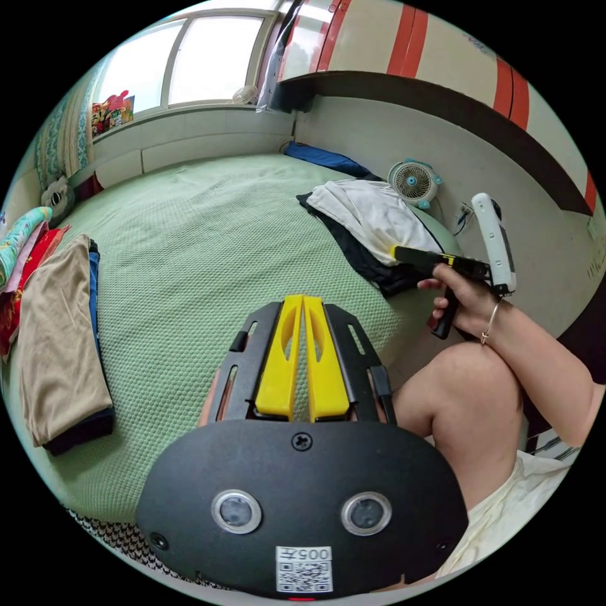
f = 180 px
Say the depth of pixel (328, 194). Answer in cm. 49.0cm
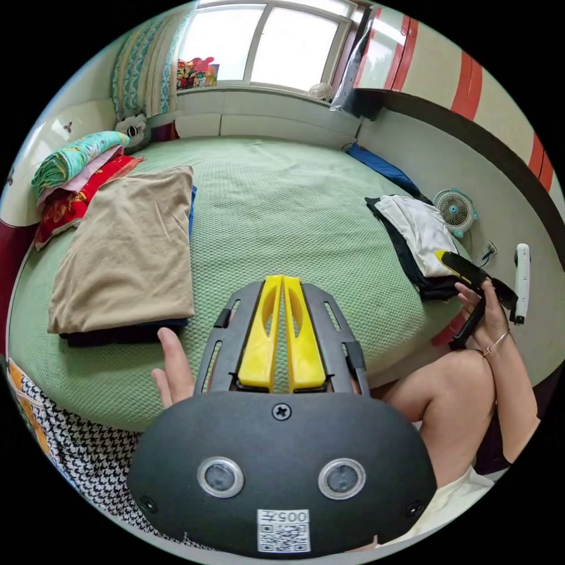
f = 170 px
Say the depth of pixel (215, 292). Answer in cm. 31.6cm
